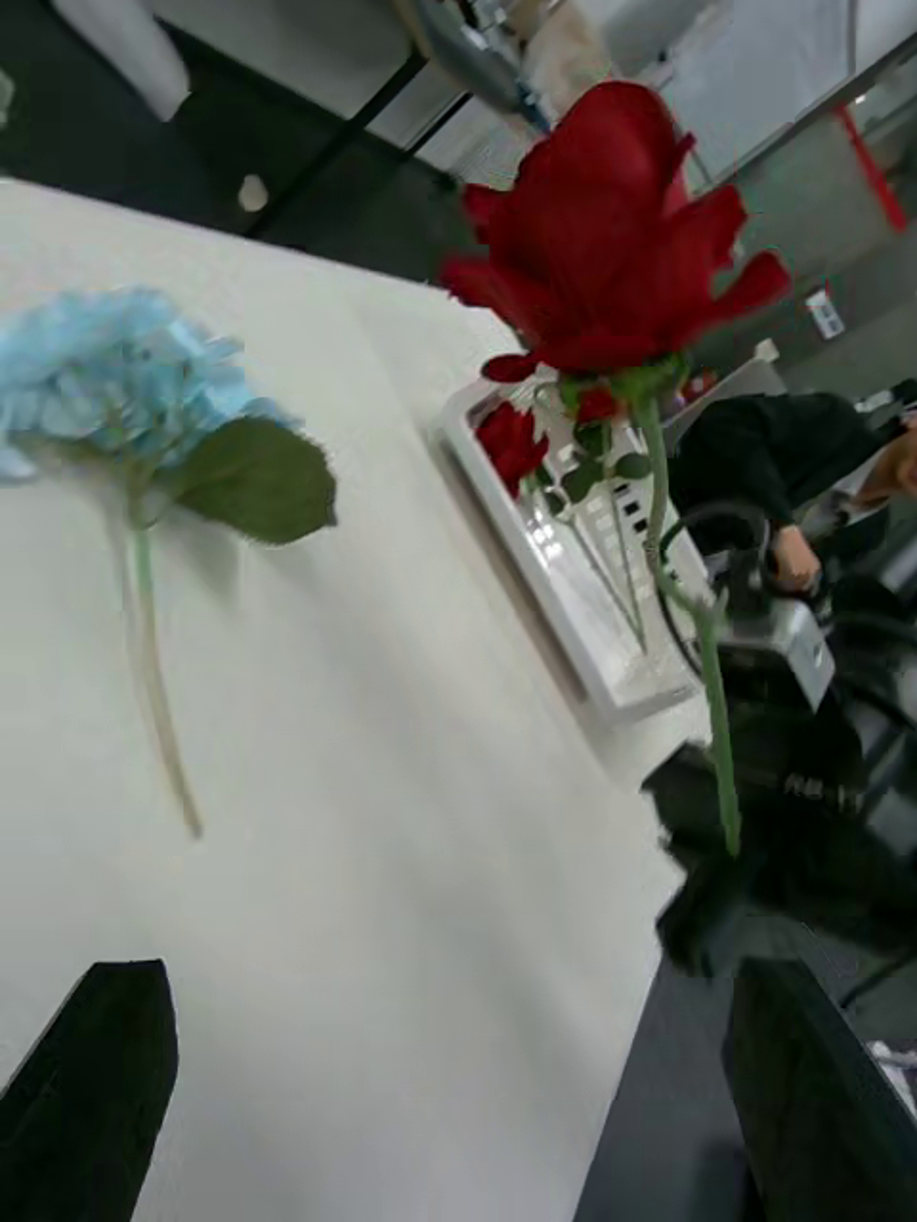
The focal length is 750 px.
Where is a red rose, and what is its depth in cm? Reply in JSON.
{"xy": [507, 440], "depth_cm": 72.8}
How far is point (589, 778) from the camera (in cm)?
70.4
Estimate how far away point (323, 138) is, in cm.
268.7
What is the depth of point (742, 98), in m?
3.774
